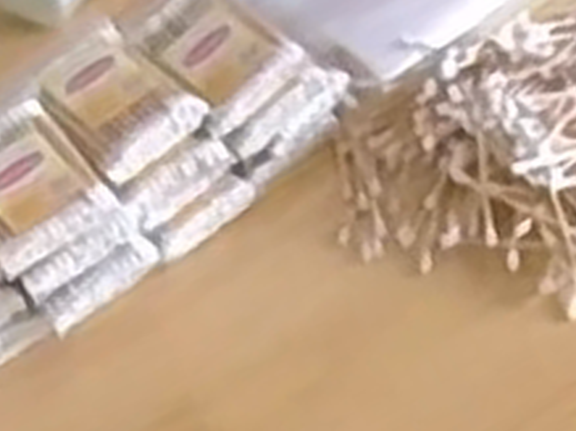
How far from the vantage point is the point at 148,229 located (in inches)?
31.87

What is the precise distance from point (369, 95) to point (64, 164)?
0.173m

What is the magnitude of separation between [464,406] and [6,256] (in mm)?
209

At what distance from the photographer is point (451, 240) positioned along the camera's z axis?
81.7 centimetres

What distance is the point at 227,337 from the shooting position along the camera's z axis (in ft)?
2.575

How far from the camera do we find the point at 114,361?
0.777 metres

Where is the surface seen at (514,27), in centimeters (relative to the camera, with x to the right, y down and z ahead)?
(11.6, -9.6, 88.1)

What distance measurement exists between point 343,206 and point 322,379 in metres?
0.103

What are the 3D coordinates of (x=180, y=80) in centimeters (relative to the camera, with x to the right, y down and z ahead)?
(-5.0, -6.3, 80.7)

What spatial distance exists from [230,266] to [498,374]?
0.456ft

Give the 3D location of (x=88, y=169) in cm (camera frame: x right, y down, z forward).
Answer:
(-8.9, -2.1, 77.9)

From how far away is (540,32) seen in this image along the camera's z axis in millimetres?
879

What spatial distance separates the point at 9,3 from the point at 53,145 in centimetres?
17.3

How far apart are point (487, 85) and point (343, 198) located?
89mm

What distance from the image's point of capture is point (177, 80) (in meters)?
0.806

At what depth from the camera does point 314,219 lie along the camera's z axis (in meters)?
0.832

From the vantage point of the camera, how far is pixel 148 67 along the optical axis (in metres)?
0.812

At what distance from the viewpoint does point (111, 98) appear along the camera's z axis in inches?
31.62
